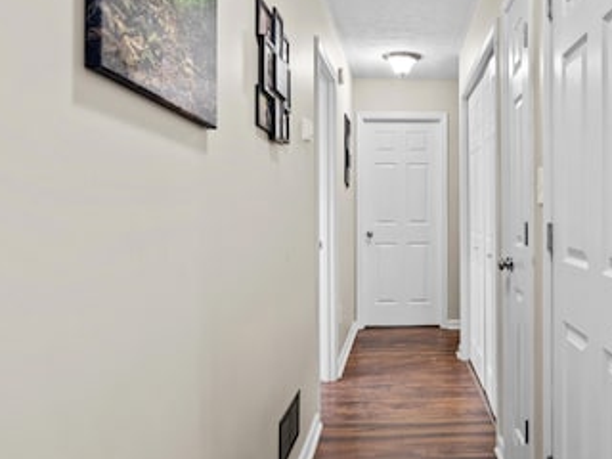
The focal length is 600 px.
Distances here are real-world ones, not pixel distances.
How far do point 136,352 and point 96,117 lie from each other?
0.41m

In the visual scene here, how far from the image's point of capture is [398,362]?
170 inches

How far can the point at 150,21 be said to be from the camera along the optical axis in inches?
43.0

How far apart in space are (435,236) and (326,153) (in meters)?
1.74

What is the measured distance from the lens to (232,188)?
5.58 ft

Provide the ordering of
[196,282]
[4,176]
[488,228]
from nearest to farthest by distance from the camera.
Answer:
[4,176] < [196,282] < [488,228]

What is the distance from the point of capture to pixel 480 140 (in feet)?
11.8

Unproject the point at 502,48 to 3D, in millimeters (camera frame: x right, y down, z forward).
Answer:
(892, -824, 2597)

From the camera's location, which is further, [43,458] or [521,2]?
[521,2]

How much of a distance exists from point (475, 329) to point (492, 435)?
3.79 feet

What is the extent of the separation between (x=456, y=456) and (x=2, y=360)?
2.37 m

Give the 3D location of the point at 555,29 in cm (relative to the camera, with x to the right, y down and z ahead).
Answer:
(74, -60, 168)

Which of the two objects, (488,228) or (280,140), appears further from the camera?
(488,228)

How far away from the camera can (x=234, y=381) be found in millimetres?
1695

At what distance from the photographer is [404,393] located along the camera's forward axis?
3.64m

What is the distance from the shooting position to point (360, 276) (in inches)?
217

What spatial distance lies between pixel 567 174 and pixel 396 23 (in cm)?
260

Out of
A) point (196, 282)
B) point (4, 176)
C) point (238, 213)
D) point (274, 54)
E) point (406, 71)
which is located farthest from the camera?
point (406, 71)

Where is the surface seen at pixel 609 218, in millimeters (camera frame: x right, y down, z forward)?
(689, -23, 1267)

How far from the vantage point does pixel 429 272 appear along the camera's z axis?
545 cm

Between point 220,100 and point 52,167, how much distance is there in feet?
2.56

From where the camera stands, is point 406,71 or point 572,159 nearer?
point 572,159

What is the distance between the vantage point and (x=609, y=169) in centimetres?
126
